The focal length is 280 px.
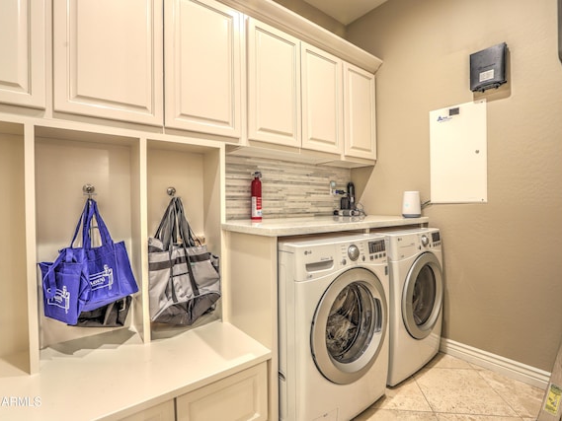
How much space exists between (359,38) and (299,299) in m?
2.65

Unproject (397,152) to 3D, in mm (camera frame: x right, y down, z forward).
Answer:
(1028, -514, 2434)

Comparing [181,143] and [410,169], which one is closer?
[181,143]

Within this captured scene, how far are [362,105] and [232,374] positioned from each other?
7.45 feet

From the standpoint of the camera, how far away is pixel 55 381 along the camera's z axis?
3.81ft

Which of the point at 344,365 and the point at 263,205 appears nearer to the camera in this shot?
the point at 344,365

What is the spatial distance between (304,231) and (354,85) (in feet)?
5.31

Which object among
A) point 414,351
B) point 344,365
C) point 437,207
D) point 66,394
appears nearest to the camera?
point 66,394

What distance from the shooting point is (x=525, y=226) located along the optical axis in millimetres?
1773

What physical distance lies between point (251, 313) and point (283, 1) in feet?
8.35

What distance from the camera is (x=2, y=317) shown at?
1.35 metres

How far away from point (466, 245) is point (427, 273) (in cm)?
38

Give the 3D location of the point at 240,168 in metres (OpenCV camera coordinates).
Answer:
(-0.30, -0.32, 2.11)

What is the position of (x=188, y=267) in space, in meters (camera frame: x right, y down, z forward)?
(-0.52, 0.32, 1.57)

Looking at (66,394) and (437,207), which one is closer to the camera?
(66,394)

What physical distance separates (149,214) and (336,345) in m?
1.33

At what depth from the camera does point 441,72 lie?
2136 mm

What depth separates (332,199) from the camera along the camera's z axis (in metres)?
2.72

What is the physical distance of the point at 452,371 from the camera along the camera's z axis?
74.4 inches

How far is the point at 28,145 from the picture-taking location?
1184mm

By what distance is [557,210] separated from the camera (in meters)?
1.65

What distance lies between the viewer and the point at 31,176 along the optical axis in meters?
1.19

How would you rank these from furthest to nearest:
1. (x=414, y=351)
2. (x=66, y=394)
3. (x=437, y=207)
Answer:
(x=437, y=207) → (x=414, y=351) → (x=66, y=394)
